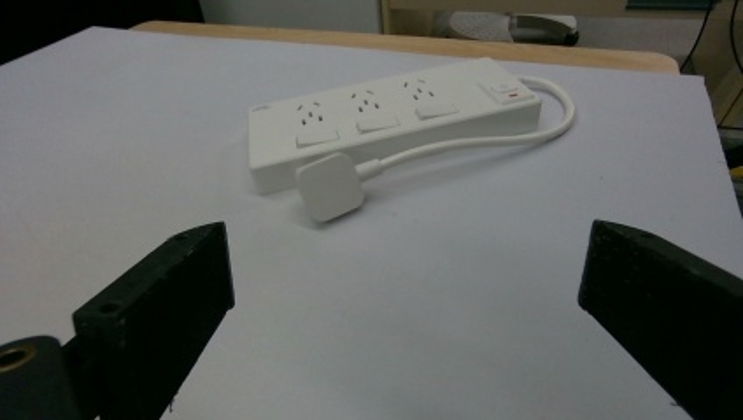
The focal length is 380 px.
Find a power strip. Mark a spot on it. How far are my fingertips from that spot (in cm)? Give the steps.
Where the fingertips would meet: pixel (400, 239), depth: about 11.2 cm
Power strip: pixel (367, 119), depth: about 27.8 cm
Forward = object depth - fingertip depth = 27.8 - 11.2 = 16.6 cm
Right of the fingertips: about -1.1 cm
Down from the fingertips: about -7.5 cm
Straight-line distance = sqrt(forward^2 + right^2 + down^2) = sqrt(16.6^2 + (-1.1)^2 + (-7.5)^2) = 18.2 cm
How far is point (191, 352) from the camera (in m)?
0.077
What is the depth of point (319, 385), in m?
0.169
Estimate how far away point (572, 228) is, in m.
0.218
